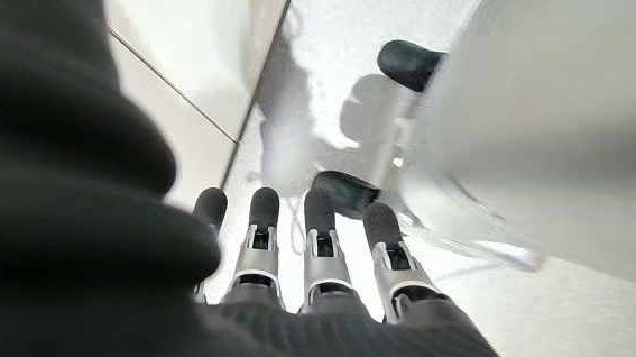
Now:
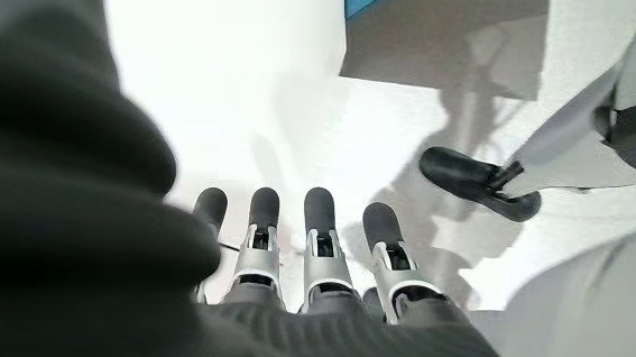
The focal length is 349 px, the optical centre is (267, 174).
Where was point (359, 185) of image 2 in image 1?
[320, 74]
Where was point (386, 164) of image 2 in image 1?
[348, 53]
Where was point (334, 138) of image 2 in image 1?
[300, 24]
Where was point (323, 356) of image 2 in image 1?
on the gripper
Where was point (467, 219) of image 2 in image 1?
[416, 108]
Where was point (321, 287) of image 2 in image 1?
on the gripper
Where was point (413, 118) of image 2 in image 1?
[380, 6]
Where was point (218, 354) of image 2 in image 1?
on the gripper
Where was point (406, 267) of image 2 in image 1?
on the gripper
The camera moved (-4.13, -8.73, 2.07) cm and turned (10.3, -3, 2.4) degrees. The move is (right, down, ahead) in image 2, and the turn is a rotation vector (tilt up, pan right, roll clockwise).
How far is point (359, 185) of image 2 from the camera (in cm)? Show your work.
Same point in image 1: (320, 74)
Lens distortion: small
Corrected for the turn = (320, 74) rotated by (-10.3, 3, -2.4) degrees = (334, 136)
Shift in y = 136 - 185 = -49 px
Pixels from centre = 136 - 174 = -38 px
Depth = (focal length · move down - pixels from centre · move ahead) / shift = (349 · (-8.73) - (-38) · 2.07) / (-49) = (-3046.77 - (-78.66)) / (-49) = -2968.11 / (-49) = 60.6 cm
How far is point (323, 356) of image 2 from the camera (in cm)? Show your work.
Same point in image 1: it moves with the camera, so can't triangulate
Depth ≈ 6.2 cm
